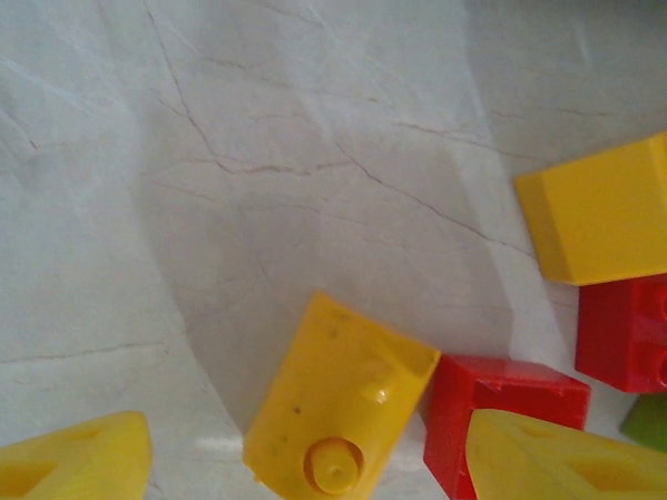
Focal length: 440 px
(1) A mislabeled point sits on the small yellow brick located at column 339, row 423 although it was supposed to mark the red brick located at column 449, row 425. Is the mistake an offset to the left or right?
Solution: left
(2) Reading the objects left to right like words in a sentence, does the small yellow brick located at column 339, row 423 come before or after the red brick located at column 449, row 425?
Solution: before
